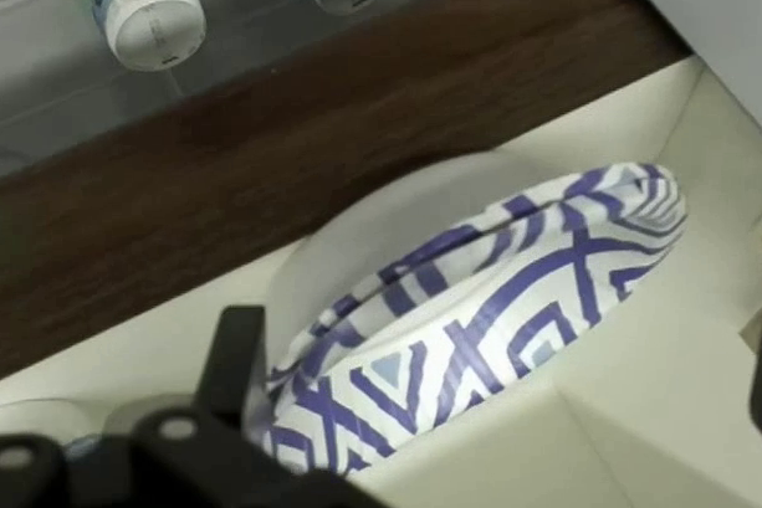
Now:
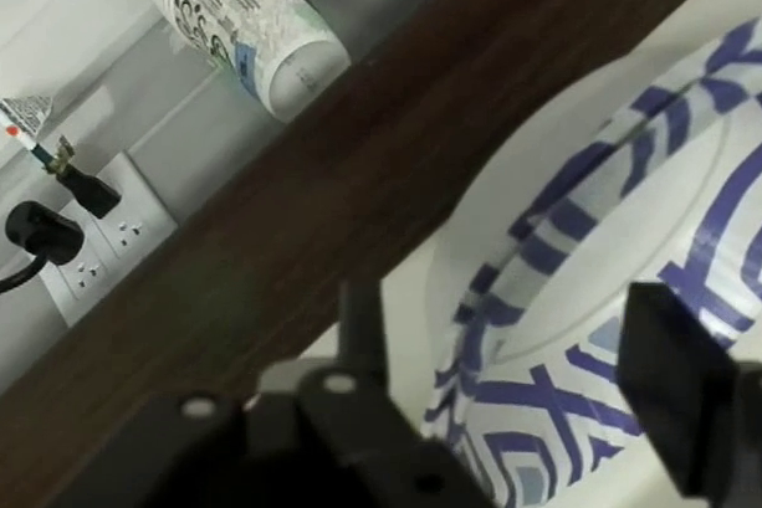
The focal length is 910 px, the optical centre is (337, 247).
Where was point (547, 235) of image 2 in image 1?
[408, 285]
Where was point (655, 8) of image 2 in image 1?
[523, 119]
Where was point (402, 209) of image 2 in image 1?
[266, 215]
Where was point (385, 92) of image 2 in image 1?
[279, 104]
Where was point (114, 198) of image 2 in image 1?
out of view
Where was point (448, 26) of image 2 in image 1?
[350, 67]
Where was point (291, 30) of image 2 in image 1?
out of view
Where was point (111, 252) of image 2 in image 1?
out of view
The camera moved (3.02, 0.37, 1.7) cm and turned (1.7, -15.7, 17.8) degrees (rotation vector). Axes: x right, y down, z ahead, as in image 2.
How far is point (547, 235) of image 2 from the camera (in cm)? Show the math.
Same point in image 1: (408, 285)
Lens distortion: small
Without the rotation = (408, 285) rotated by (-1.7, 15.7, -17.8) degrees = (681, 250)
Parallax in x = 681 - 547 = 134 px
Pixels from centre = 681 - 337 = 344 px
Depth = (focal length * move right - pixels from centre * move ahead) / parallax = (910 * 3.02 - 344 * 1.7) / 134 = (2748.2 - 584.8) / 134 = 2163.4 / 134 = 16.1 cm
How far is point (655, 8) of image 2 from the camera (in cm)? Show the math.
Same point in image 1: (523, 119)
Lens distortion: small
Without the rotation = (523, 119) rotated by (-1.7, 15.7, -17.8) degrees = (749, 40)
Parallax in x = 749 - 655 = 94 px
Pixels from centre = 749 - 337 = 412 px
Depth = (focal length * move right - pixels from centre * move ahead) / parallax = (910 * 3.02 - 412 * 1.7) / 94 = (2748.2 - 700.4) / 94 = 2047.8 / 94 = 21.8 cm
